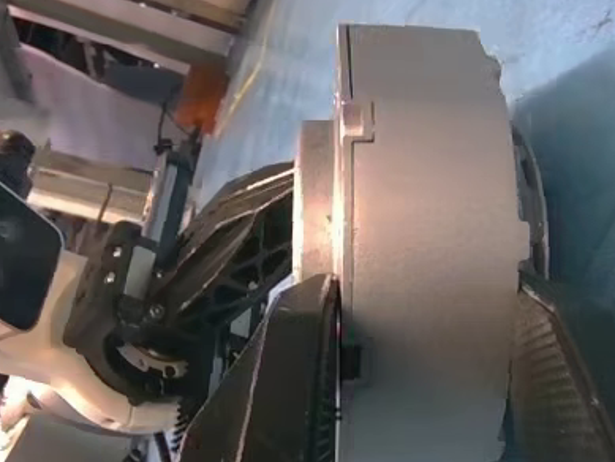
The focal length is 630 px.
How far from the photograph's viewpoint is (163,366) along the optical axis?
0.642ft

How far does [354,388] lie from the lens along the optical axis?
3.59 inches

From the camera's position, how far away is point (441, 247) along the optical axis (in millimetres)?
89

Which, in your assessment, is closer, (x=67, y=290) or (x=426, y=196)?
(x=426, y=196)

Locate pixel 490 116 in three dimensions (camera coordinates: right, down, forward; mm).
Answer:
(29, -18, 97)

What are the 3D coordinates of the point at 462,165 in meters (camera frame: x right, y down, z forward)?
(0.023, -0.010, 0.092)

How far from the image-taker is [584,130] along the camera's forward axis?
0.123 metres

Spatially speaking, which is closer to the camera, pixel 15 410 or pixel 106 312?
pixel 106 312

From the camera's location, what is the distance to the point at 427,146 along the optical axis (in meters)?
0.093

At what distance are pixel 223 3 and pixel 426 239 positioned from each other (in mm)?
1048

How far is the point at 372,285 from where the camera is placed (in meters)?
0.089

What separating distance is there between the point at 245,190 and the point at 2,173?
0.316 feet

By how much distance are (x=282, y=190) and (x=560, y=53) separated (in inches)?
2.85

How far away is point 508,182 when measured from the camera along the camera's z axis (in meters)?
0.092

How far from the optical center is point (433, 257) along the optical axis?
0.089m

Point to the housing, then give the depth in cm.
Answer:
[427, 253], 8.9 cm

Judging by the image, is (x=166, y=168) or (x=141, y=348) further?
(x=166, y=168)
